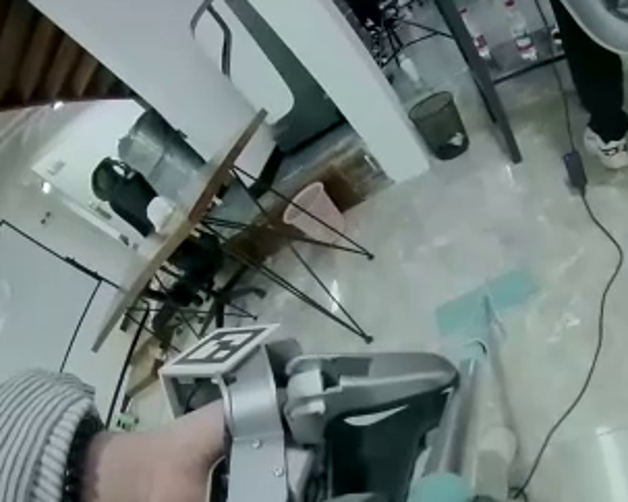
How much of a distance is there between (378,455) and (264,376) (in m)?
0.099

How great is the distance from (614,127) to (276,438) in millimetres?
1263

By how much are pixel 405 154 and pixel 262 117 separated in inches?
30.17

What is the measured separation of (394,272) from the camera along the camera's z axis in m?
1.276

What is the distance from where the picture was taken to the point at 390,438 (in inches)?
7.36

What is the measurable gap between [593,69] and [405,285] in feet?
3.209

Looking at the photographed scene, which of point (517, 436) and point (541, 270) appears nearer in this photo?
point (517, 436)

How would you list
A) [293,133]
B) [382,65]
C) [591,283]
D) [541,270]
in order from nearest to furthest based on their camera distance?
[591,283], [541,270], [382,65], [293,133]

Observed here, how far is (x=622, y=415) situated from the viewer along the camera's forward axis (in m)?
0.399

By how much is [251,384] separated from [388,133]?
1562mm

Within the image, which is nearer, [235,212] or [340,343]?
[340,343]

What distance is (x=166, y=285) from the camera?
5.874 feet

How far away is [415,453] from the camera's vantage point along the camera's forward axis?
0.171m

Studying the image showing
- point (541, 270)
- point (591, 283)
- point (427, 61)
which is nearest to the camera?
point (591, 283)

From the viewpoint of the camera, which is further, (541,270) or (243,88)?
(243,88)

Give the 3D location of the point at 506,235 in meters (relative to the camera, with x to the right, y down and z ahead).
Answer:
(0.658, -0.087, 0.977)

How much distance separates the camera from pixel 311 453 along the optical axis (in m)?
0.143

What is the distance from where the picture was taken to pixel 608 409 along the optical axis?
43.4 cm

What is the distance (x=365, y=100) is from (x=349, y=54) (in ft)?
0.705

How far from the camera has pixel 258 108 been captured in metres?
2.087

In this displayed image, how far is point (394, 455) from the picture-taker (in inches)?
6.99

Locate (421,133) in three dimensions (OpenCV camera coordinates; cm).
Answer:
(50.3, -61.4, 155.1)

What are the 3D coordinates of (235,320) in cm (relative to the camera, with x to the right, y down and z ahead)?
(-50.9, 41.8, 204.4)
